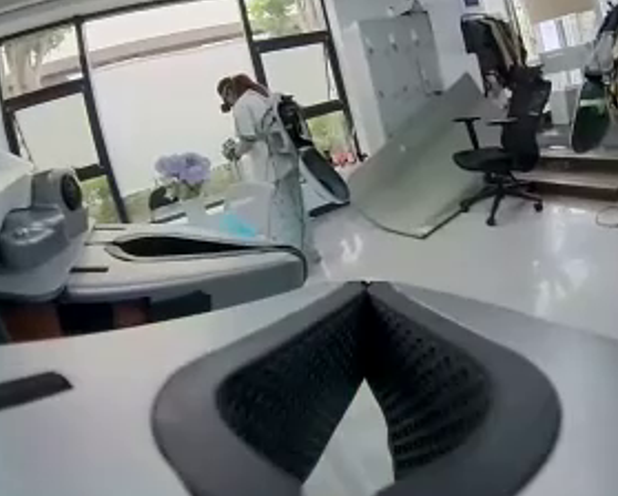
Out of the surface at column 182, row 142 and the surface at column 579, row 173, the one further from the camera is the surface at column 182, row 142.
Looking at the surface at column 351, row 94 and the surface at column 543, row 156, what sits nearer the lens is the surface at column 543, row 156.
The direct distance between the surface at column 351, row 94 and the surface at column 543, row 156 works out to 2.15 meters.
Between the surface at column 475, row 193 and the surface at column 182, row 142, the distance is 2.86 meters.
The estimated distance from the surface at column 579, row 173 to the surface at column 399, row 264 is 1.61 meters.
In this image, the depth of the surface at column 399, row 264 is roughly 2.25 meters.
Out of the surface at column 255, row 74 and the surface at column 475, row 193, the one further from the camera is the surface at column 255, row 74.
